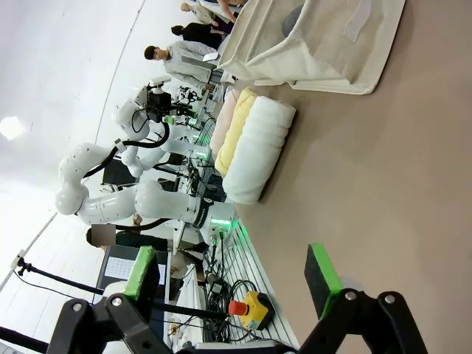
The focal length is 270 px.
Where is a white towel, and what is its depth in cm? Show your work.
Position in the image: (258, 151)
Endpoints: (232, 201), (278, 102)
Apparent size = √((278 - 232)² + (201 - 102)²) = 109 px
Actual size ≈ 20.8 cm
Distance = focal length · actual size / apparent size = 270 · 20.8 / 109 = 51.5 cm
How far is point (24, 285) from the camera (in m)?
2.540
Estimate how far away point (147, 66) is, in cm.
429.8
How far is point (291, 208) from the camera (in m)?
0.421
